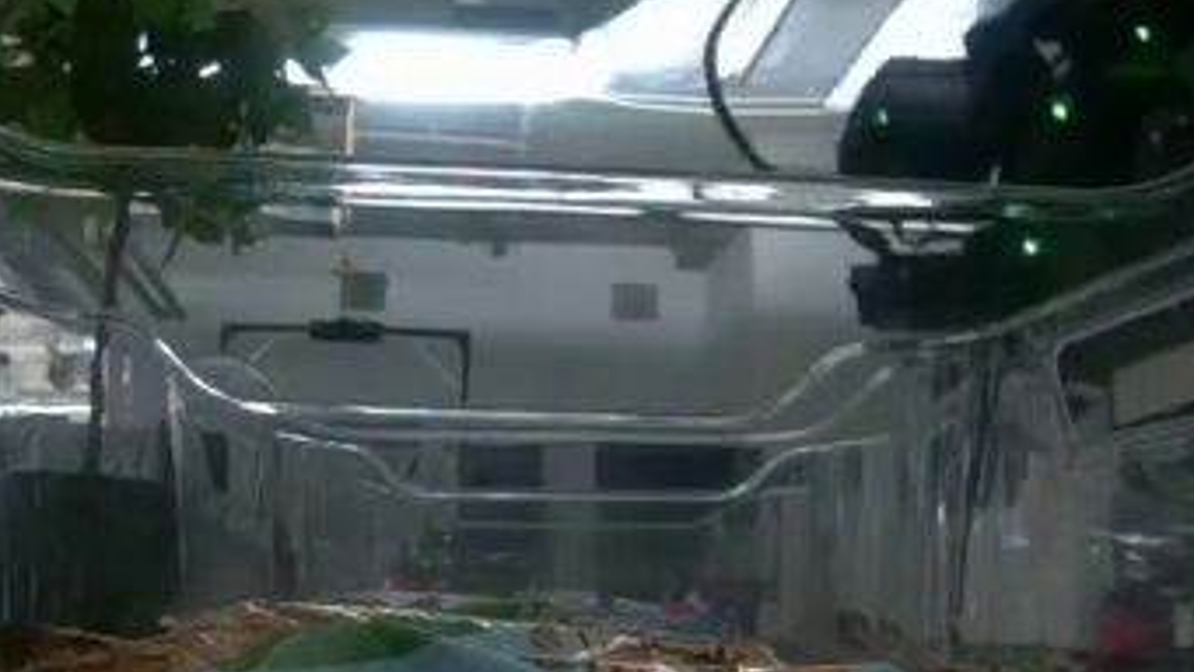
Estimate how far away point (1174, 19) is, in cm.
52.5
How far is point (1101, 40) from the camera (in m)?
0.526
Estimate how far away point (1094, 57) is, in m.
0.546
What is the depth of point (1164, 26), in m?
0.527
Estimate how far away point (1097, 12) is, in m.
0.512
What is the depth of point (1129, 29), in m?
0.518
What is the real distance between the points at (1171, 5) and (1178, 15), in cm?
1.3
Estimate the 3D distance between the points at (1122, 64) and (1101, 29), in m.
0.042
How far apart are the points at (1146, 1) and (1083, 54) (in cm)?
4.3
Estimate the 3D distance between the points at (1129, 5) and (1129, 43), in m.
0.030
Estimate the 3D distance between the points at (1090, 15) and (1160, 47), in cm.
5.3
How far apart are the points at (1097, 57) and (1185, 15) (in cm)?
3.7
